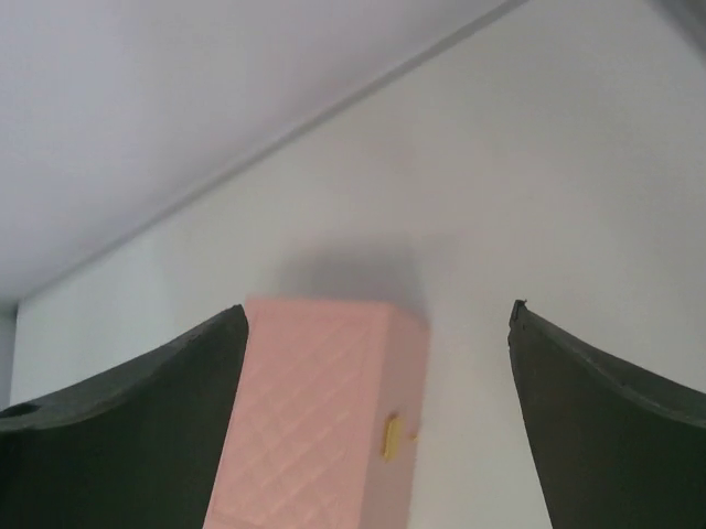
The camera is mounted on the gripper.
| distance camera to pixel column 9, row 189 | 70.2 cm. |
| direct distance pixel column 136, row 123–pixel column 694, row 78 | 66.4 cm. |
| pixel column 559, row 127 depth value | 50.9 cm. |
